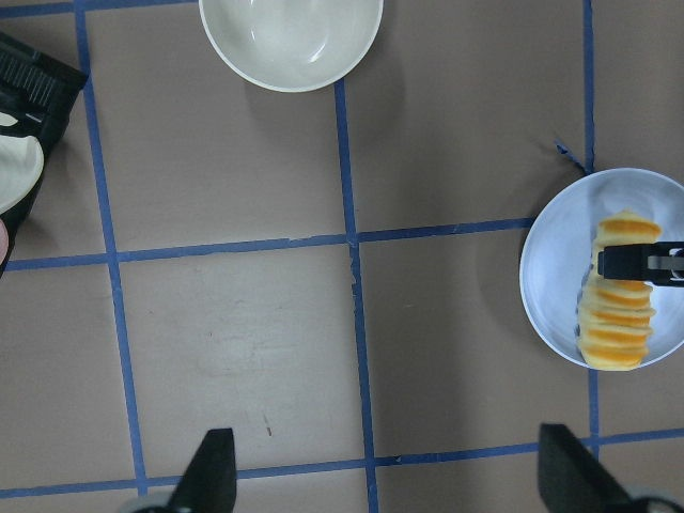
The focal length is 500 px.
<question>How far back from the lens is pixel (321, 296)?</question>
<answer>504 millimetres</answer>
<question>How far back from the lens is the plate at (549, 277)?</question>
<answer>503 millimetres</answer>
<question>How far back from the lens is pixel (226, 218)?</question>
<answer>492 millimetres</answer>
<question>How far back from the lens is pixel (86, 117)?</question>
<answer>477 millimetres</answer>
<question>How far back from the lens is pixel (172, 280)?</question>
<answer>498 millimetres</answer>
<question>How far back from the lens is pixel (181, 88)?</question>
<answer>477 millimetres</answer>
